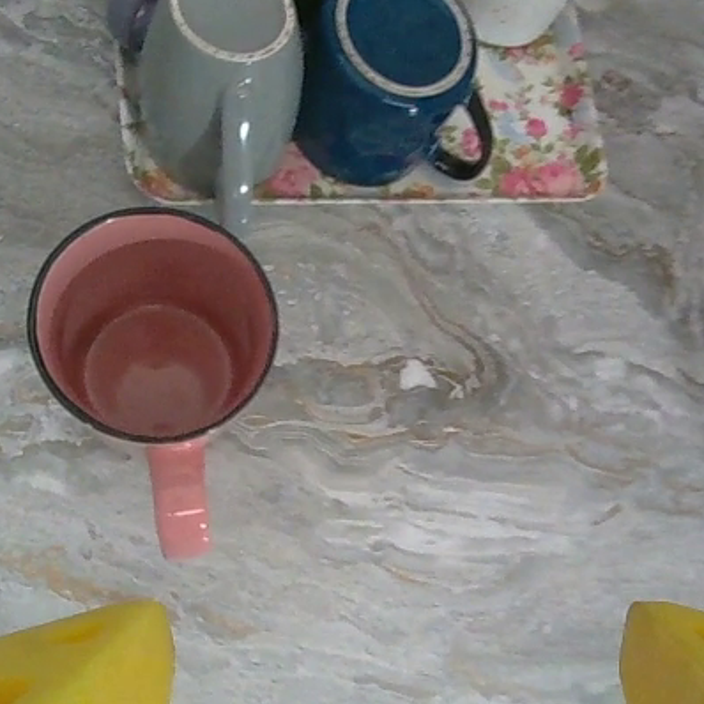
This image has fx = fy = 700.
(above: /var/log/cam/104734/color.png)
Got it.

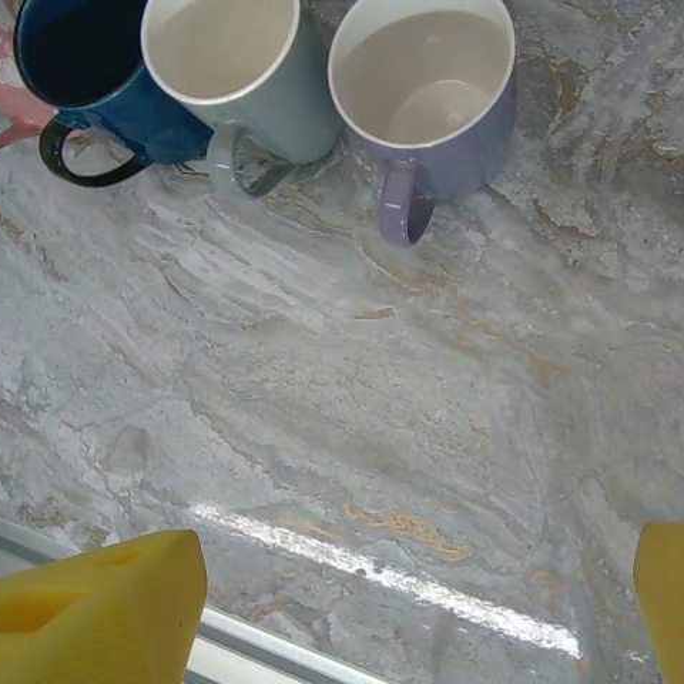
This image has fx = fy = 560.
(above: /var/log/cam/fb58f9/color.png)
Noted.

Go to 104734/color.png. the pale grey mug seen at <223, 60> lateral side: left
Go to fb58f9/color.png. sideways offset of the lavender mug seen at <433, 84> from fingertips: right by 0.5 inches
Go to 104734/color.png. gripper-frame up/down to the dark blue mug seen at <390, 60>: up by 2.6 inches
